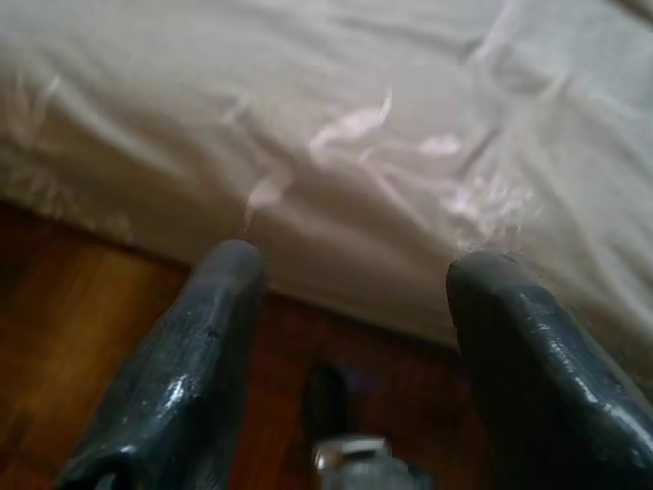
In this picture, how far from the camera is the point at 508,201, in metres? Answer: 0.288
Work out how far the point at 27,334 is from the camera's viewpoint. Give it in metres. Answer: 0.769
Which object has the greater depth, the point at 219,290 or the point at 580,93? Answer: point at 580,93
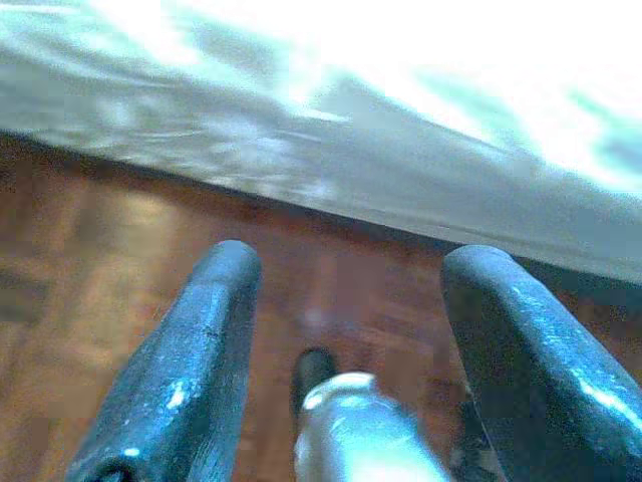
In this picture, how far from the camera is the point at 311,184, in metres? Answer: 0.361
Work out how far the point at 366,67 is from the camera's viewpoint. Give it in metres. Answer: 0.254
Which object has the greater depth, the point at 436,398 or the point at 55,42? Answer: point at 436,398
